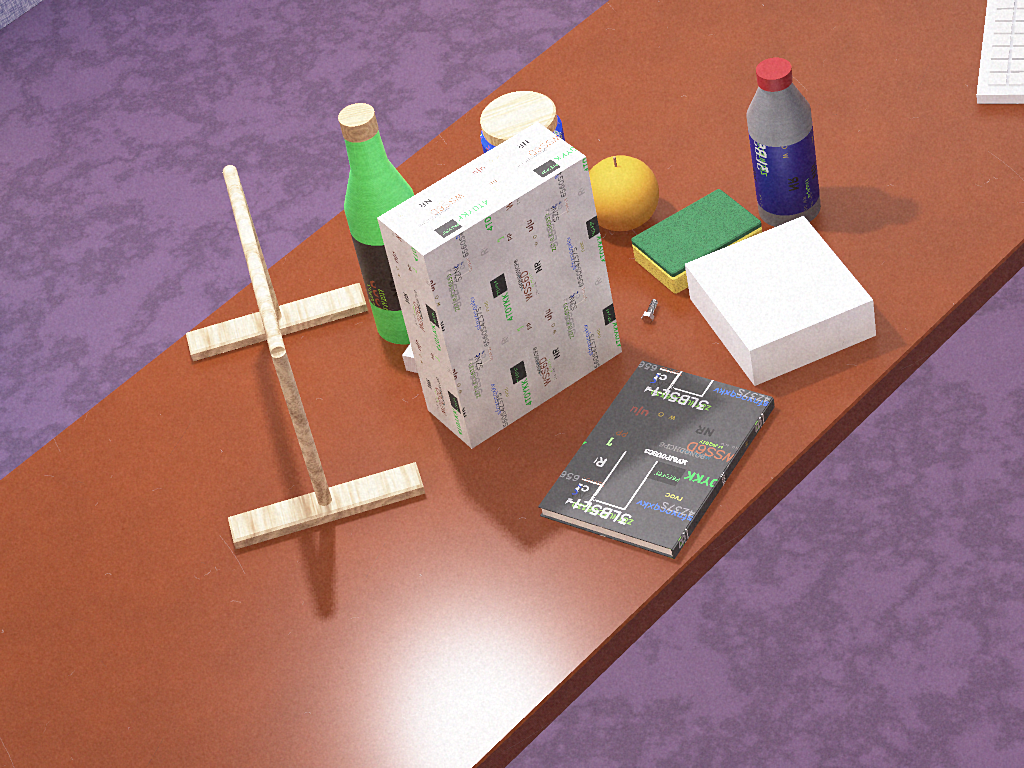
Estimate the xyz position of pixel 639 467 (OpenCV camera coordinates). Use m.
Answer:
(0.102, 0.067, 2.023)

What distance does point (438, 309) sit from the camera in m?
1.977

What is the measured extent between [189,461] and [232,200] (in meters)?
0.227

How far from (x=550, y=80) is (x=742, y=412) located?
1.684 ft

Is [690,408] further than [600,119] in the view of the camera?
No

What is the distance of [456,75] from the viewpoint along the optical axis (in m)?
3.822

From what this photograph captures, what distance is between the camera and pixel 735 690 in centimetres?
289.8

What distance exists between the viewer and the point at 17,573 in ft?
6.788

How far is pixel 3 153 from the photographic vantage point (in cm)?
386.9

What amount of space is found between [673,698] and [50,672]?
1.079 metres

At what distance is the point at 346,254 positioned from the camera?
7.512ft

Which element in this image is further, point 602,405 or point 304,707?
point 602,405

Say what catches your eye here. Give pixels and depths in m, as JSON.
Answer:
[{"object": "box", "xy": [780, 300], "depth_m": 2.091}]

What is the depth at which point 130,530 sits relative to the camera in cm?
208.3

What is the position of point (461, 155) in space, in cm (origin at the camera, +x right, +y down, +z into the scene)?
(-4.7, -21.4, 236.5)

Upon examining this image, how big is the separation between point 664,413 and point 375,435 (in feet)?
0.807

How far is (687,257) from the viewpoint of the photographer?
217.1 centimetres
